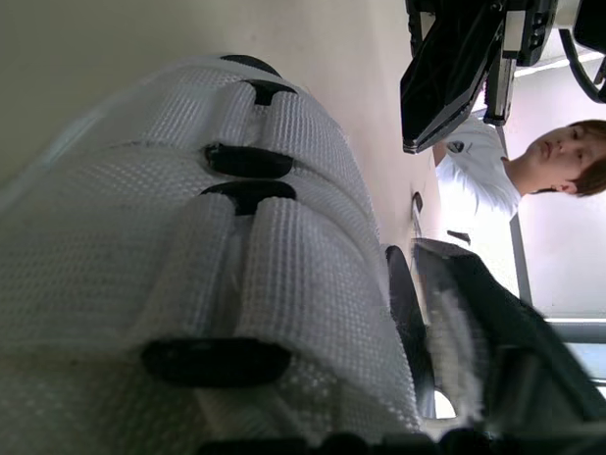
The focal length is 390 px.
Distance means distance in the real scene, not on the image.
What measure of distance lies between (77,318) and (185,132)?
0.04 meters

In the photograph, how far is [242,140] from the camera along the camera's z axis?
0.254ft

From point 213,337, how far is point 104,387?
1.7cm

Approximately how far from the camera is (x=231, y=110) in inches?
3.25

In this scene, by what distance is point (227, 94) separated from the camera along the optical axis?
87 millimetres

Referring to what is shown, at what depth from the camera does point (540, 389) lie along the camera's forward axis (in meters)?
0.06

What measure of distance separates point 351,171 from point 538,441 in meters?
0.06

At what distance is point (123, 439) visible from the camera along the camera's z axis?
0.06m

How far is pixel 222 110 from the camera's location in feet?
0.27

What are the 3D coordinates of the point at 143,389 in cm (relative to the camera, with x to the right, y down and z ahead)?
(-2.4, 2.4, 5.6)

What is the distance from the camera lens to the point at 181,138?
0.244ft

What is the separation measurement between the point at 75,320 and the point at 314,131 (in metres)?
0.06

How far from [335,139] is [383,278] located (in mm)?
33

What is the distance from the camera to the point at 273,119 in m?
0.08

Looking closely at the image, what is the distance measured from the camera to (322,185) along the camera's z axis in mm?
77

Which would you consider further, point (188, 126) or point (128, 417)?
point (188, 126)

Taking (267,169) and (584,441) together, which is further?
(267,169)

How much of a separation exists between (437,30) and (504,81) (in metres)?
0.04

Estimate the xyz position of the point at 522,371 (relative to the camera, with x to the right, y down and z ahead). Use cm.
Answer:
(3.8, 2.5, 6.5)

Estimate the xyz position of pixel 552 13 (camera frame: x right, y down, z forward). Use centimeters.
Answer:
(9.7, -8.3, 14.8)

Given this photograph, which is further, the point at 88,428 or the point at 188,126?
the point at 188,126
